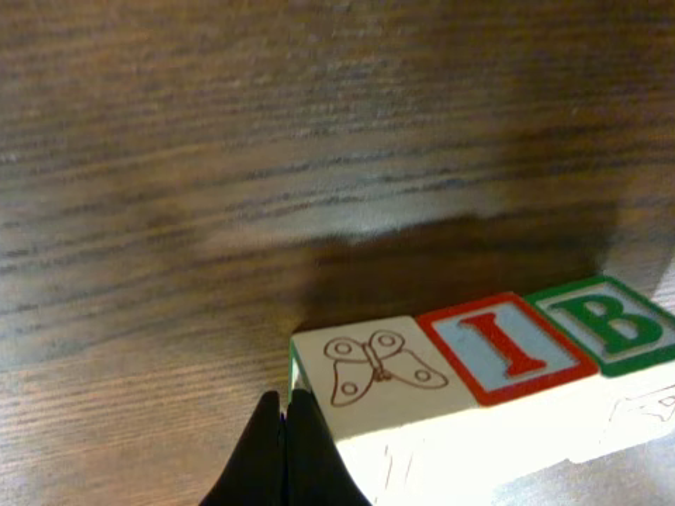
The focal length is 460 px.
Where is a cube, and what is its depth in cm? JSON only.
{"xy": [651, 353], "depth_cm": 10.0}
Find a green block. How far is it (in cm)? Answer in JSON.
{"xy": [623, 329], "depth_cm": 10.6}
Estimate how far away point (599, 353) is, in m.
0.101
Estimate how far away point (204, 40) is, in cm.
7.2
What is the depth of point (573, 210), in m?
0.110
